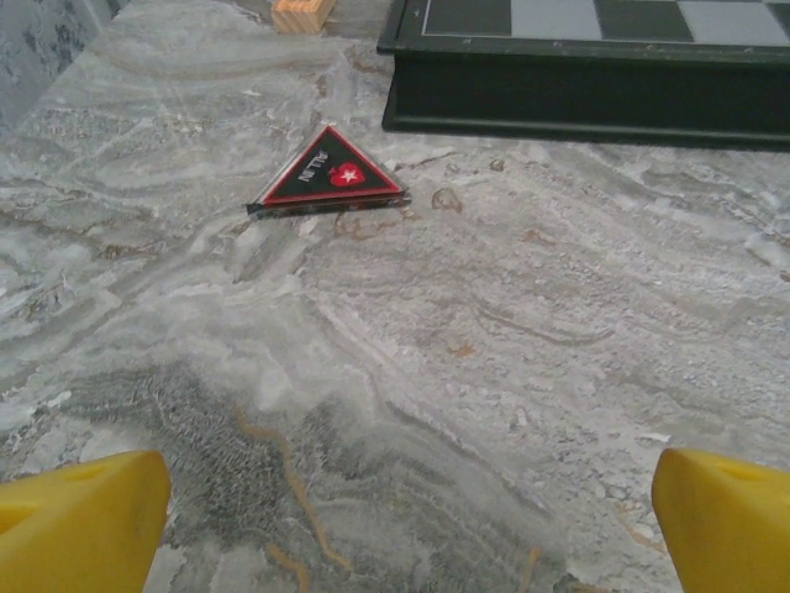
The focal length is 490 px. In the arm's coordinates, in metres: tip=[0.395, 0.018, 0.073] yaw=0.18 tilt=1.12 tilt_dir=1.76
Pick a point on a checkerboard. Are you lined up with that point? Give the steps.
Checkerboard: pixel (593, 63)
Going straight down, the gripper lands at: (411, 542)
Gap right in the picture ≈ 0.081 m
Gap up in the picture ≈ 0.179 m
Picture right, in the arm's axes = (cos(yaw), sin(yaw)) = (cos(0.18), sin(0.18)) = (0.984, 0.179)
Picture up, in the arm's axes = (-sin(yaw), cos(yaw)) = (-0.179, 0.984)
Move = gap right * picture right + gap up * picture up = 0.081 * (0.984, 0.179) + 0.179 * (-0.179, 0.984) = (0.048, 0.191) m
Target = tip + move = (0.395, 0.018) + (0.048, 0.191) = (0.443, 0.209) m
Length of the move = sqrt(0.048^2 + 0.191^2) = 0.197 m
Lined up (within 0.02 m)? 0.197 >= 0.02, so no
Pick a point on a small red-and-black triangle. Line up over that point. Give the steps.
Small red-and-black triangle: pixel (327, 179)
Going straight down, the gripper lands at: (411, 542)
Gap right in the picture ≈ -0.036 m
Gap up in the picture ≈ 0.144 m
Picture right, in the arm's axes = (cos(yaw), sin(yaw)) = (cos(0.18), sin(0.18)) = (0.984, 0.179)
Picture up, in the arm's axes = (-sin(yaw), cos(yaw)) = (-0.179, 0.984)
Move = gap right * picture right + gap up * picture up = -0.036 * (0.984, 0.179) + 0.144 * (-0.179, 0.984) = (-0.061, 0.135) m
Target = tip + move = (0.395, 0.018) + (-0.061, 0.135) = (0.334, 0.153) m
Length of the move = sqrt((-0.061)^2 + 0.135^2) = 0.148 m
Lined up already (within 0.02 m)? 0.148 >= 0.02, so no
